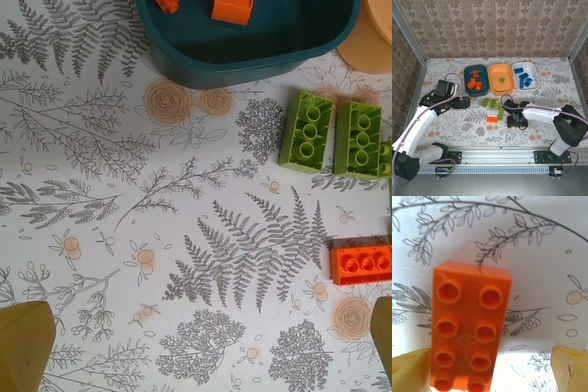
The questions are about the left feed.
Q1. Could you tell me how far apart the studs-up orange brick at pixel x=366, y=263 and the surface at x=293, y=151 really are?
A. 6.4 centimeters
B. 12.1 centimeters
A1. B. 12.1 centimeters

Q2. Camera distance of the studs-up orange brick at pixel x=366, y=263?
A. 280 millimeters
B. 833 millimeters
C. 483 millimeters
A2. A. 280 millimeters

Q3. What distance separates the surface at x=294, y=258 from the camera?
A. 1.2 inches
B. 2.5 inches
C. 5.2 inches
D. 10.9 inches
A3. D. 10.9 inches

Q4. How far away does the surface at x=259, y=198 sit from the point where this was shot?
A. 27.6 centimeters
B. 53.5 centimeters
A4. A. 27.6 centimeters

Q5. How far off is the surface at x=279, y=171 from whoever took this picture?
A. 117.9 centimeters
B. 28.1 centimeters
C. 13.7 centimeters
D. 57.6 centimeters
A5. B. 28.1 centimeters

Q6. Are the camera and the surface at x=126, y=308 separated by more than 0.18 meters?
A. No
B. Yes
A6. B. Yes

